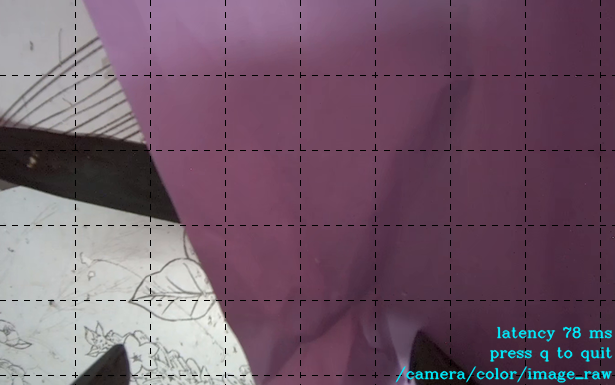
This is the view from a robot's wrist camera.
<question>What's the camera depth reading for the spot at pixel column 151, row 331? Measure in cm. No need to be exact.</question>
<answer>Looks like 13 cm.</answer>
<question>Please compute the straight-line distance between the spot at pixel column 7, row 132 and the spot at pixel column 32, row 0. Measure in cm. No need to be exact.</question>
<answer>That's roughly 5 cm.</answer>
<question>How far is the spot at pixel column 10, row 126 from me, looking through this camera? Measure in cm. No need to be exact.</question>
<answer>Its depth is about 11 cm.</answer>
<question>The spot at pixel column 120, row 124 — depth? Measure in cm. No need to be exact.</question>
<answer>Looks like 11 cm.</answer>
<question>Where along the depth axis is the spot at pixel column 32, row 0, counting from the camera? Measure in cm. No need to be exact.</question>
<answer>Roughly 10 cm.</answer>
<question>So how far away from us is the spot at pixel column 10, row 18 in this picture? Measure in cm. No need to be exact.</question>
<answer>10 cm from the camera.</answer>
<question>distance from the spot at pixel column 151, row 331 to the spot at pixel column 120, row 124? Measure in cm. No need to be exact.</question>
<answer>roughly 8 cm</answer>
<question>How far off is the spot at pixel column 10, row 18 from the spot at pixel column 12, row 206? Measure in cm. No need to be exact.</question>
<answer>It comes to 7 cm.</answer>
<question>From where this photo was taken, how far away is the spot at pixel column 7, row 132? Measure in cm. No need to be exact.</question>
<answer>It's 11 cm away.</answer>
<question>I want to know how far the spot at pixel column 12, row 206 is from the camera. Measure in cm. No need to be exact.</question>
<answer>Somewhere near 12 cm.</answer>
